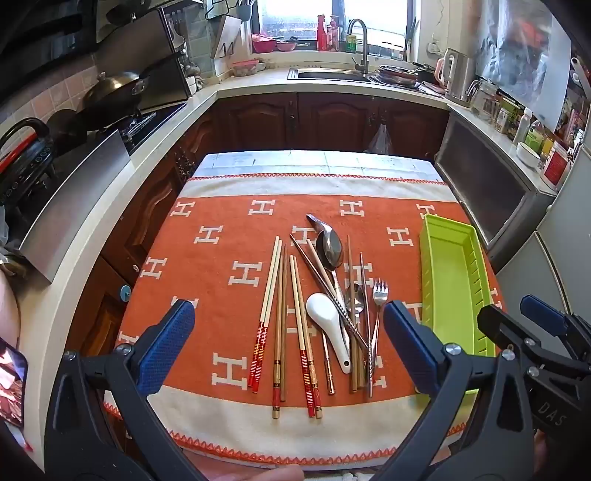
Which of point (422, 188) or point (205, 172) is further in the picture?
point (205, 172)

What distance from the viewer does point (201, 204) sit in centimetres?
45.3

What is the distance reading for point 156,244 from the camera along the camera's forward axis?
0.38 meters

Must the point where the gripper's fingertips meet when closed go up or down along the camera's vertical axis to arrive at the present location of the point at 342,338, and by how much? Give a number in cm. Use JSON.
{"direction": "down", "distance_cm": 10.0}

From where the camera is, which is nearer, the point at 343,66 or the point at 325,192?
the point at 325,192

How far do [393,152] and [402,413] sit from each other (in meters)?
1.11

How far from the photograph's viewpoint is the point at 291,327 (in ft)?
0.94

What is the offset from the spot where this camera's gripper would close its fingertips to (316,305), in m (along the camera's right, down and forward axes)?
(0.037, 0.062, 0.162)

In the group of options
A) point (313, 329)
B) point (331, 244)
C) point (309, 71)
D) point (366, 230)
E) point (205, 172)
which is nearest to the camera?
point (313, 329)

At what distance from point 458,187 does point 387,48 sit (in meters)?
1.06

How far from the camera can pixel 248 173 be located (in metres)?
0.52

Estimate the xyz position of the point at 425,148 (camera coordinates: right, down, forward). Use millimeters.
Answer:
(710, -439, 973)

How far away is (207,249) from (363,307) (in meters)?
0.27

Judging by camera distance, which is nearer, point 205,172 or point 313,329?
point 313,329

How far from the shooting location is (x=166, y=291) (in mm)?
321

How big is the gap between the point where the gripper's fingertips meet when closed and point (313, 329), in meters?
0.18

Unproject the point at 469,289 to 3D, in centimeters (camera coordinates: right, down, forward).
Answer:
(30.9, 9.8, 29.1)

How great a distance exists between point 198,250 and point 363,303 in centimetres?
28.2

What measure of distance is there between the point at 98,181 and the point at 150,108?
0.68m

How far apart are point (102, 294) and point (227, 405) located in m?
0.31

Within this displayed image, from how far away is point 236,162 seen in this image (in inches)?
22.29

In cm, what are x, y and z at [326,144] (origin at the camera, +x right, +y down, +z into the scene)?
(17.7, -41.6, 101.1)

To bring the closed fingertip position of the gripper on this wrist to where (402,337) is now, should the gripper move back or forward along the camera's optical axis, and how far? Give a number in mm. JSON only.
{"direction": "back", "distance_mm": 45}

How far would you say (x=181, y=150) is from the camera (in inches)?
24.56

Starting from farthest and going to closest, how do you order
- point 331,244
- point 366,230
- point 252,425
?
1. point 366,230
2. point 331,244
3. point 252,425

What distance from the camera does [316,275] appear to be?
1.079ft

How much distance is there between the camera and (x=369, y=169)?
1.728 feet
